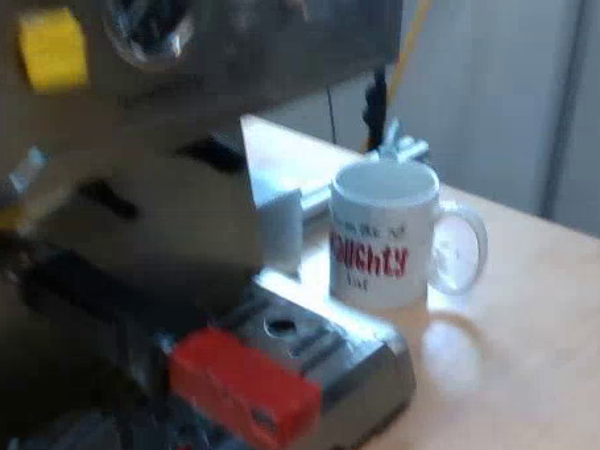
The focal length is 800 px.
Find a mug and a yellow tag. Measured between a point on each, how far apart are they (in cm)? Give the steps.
Mug: at (381, 251), depth ≈ 57.9 cm
Yellow tag: at (52, 46), depth ≈ 24.7 cm
Difference across the image ≈ 12.2 cm
Depth difference = 57.9 − 24.7 = 33.2 cm
Straight-line distance = √(difference across the image² + depth difference²) = √(12.2² + 33.2²) = 35.4 cm
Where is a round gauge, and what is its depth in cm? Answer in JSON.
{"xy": [154, 1], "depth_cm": 27.7}
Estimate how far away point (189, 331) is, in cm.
25.0
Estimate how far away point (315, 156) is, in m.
0.857
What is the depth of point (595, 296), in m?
0.640
